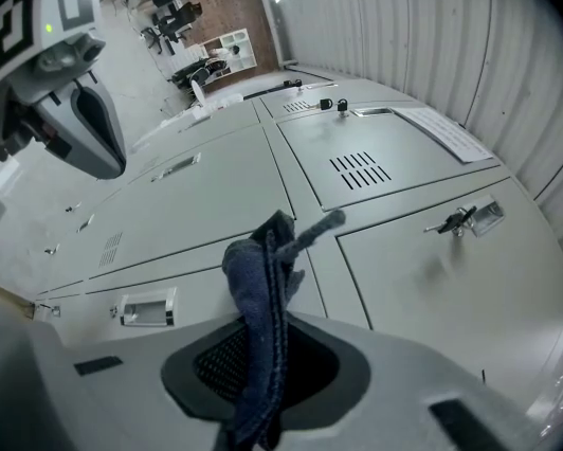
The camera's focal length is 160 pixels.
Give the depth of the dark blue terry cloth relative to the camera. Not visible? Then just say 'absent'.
about 0.089 metres
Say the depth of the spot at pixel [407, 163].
about 0.191 metres
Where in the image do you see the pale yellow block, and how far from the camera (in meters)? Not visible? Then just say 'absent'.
absent
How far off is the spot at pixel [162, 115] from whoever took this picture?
about 1.885 metres
